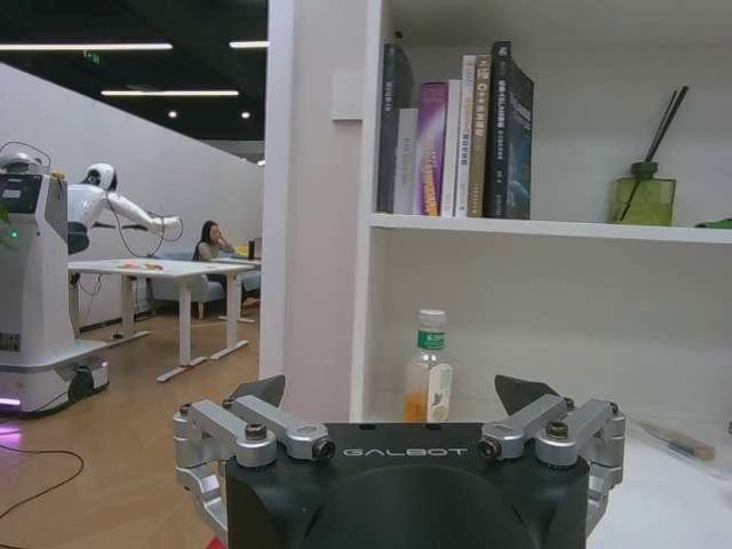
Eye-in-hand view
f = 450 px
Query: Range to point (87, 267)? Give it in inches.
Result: 124.2 in
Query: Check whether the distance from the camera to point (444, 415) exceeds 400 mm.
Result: yes
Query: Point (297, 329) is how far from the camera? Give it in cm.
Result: 94.1 cm
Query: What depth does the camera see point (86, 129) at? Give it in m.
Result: 4.158 m
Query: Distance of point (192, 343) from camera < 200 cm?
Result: no
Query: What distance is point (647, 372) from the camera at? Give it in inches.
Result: 32.6 in
